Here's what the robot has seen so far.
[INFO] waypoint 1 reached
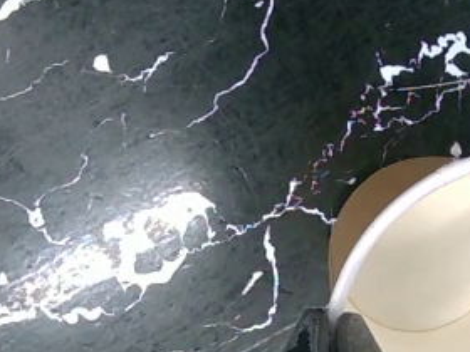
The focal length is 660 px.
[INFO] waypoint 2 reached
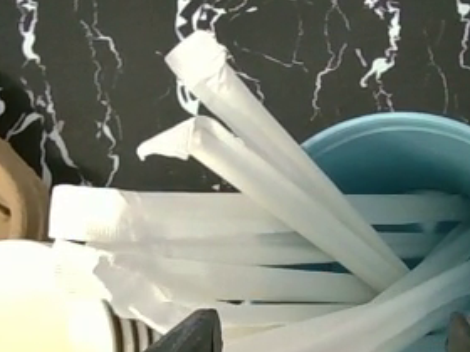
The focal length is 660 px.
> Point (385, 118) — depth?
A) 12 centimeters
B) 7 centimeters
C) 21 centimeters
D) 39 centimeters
C)
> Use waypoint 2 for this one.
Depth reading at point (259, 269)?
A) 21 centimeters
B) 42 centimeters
A)
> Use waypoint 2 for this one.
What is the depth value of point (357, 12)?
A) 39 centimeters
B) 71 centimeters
A)
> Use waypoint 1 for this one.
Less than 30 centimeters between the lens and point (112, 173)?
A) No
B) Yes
B)
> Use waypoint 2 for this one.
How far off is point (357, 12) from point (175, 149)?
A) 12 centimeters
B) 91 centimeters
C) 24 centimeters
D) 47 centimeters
C)
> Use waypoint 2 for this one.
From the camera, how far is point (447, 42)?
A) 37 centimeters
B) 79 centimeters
A)
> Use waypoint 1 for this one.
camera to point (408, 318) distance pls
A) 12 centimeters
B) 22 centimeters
B)
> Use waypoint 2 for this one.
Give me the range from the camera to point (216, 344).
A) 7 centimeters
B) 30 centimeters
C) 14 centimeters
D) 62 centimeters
C)
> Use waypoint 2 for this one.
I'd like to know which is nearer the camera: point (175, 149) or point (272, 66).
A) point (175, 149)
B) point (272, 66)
A)
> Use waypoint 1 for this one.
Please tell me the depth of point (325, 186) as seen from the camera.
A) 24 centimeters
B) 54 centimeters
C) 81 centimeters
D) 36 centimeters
A)
